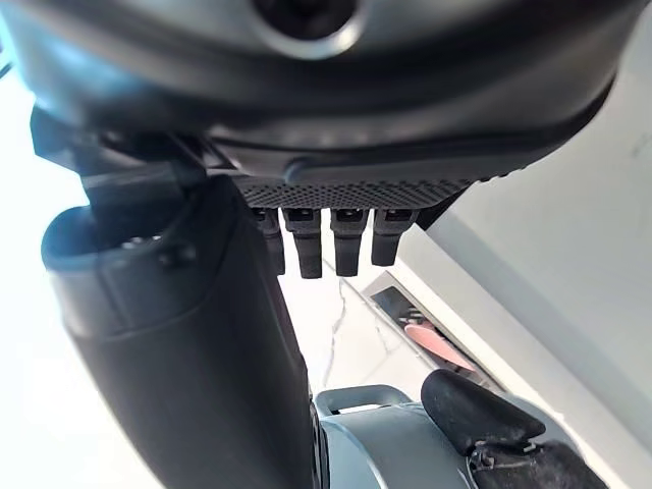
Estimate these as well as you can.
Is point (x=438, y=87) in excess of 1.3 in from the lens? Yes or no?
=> Yes
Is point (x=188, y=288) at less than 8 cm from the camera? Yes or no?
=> Yes
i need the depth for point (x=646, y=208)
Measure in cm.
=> 33.6 cm
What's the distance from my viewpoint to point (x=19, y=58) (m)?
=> 0.040 m
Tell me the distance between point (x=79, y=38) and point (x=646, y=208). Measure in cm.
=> 48.8 cm
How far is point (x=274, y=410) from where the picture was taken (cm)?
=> 6.3 cm
